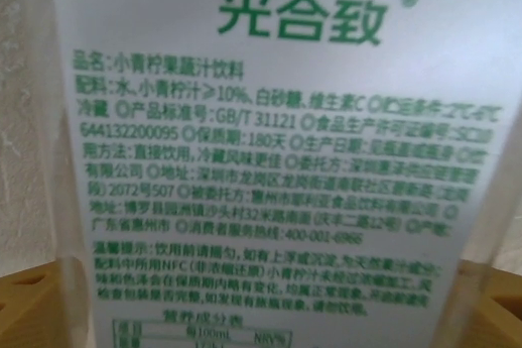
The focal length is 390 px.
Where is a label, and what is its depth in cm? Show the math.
Location: (295, 99)
Opposite edges: (72, 140), (495, 169)
Apparent span = √((495 − 72)² + (169 − 140)²) = 424 px
Real span ≈ 5.3 cm
Depth = focal length × real span / apparent span = 390 × 5.3 / 424 = 4.9 cm
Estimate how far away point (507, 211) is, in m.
0.100
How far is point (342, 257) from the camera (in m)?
0.055
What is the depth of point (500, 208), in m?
0.100
